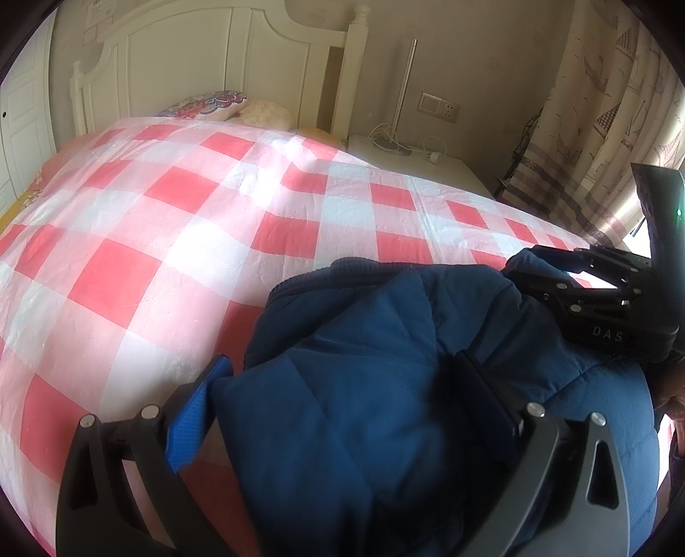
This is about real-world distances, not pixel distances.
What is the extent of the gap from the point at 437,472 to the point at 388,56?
113.1 centimetres

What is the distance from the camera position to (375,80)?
31.35 inches

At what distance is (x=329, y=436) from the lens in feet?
0.24

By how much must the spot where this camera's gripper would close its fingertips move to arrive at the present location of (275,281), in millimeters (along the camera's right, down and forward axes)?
(-51, -36, 72)

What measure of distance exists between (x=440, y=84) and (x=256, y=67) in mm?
719

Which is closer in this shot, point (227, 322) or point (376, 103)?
point (227, 322)

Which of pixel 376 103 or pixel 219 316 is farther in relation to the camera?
pixel 376 103

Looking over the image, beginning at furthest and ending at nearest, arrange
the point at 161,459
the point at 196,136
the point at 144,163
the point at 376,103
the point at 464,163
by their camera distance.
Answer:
the point at 464,163, the point at 376,103, the point at 196,136, the point at 144,163, the point at 161,459

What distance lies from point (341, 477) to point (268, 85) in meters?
1.12

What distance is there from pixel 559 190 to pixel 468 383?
3.412ft

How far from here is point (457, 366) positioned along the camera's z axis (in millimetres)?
96

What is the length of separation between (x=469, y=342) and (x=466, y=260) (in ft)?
0.60

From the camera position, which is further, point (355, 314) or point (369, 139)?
point (369, 139)

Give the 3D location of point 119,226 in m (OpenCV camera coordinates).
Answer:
(-0.171, -0.043, 0.146)

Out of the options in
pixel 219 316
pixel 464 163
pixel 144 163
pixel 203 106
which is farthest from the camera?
pixel 464 163

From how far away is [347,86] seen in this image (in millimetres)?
783

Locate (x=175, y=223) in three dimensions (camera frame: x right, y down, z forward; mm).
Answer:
(-132, -47, 176)

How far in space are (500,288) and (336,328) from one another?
0.294ft

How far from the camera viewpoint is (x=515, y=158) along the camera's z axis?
0.80m

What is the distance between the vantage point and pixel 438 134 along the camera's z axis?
941 mm

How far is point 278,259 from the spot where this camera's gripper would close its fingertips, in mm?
116

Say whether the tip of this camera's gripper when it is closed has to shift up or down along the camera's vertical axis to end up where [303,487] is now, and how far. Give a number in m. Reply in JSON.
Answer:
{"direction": "down", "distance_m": 0.028}

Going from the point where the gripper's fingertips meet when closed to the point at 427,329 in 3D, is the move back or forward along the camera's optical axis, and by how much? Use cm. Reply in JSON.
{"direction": "back", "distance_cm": 2.7}

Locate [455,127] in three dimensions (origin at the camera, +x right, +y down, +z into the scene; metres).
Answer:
(0.481, -0.658, 0.909)

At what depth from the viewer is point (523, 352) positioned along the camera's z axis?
10.6 cm

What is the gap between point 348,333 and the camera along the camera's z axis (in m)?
0.10

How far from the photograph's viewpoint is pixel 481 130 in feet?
2.95
